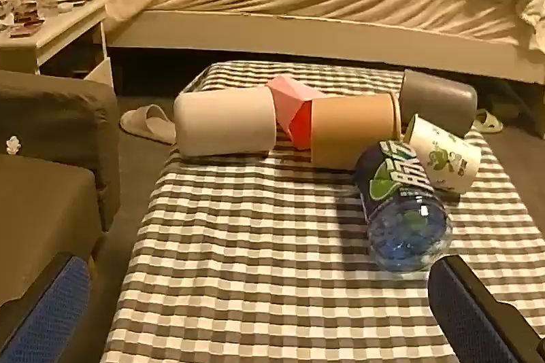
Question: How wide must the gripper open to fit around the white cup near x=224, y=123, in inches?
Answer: 2.7

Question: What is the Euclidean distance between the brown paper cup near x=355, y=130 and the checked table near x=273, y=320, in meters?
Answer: 0.197

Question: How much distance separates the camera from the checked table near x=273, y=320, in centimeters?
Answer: 28.6

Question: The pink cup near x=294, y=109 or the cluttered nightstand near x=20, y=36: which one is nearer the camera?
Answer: pink cup

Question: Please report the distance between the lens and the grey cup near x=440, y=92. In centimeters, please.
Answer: 48.7

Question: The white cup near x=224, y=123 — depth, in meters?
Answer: 0.424

